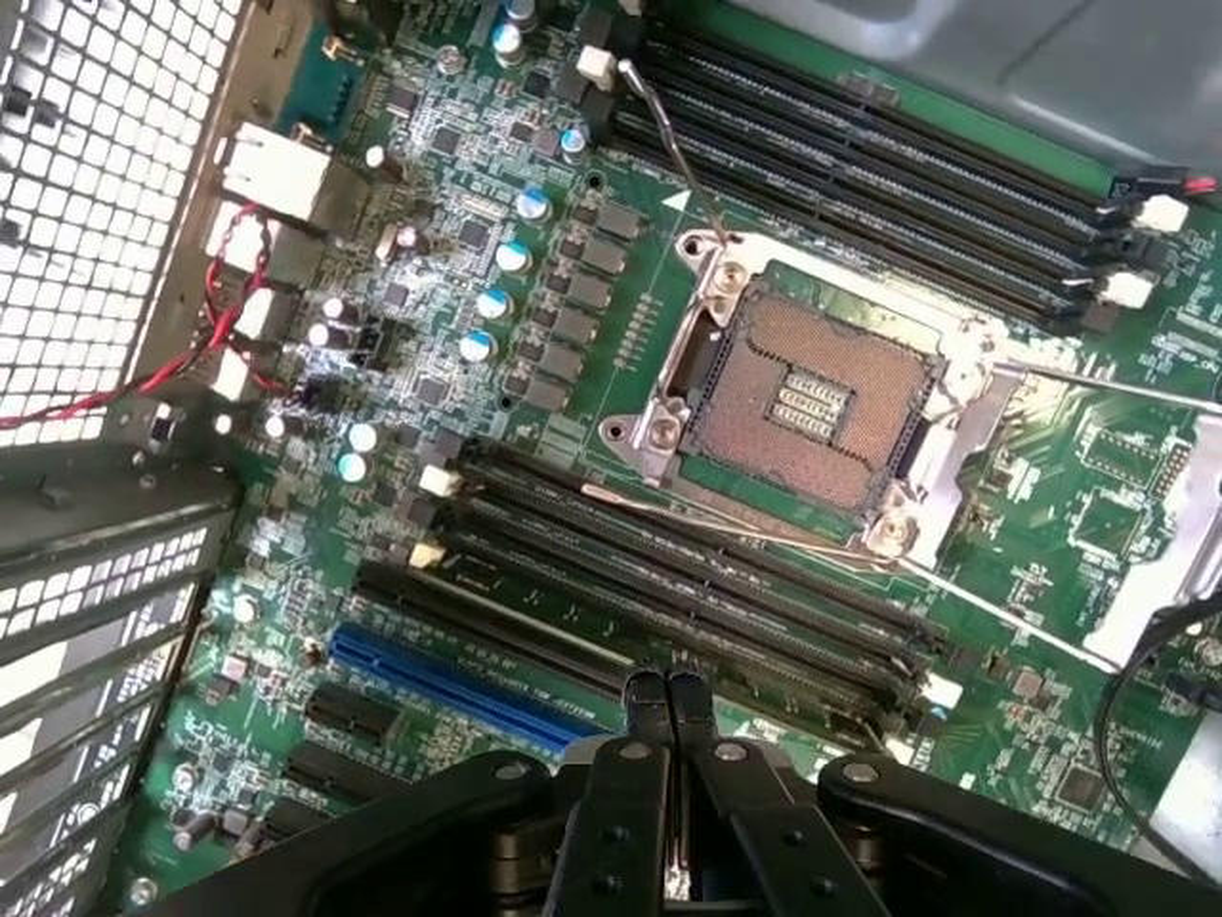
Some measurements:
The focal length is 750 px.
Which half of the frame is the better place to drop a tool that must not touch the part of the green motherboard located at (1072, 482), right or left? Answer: left
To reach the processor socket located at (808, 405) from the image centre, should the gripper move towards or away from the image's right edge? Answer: towards
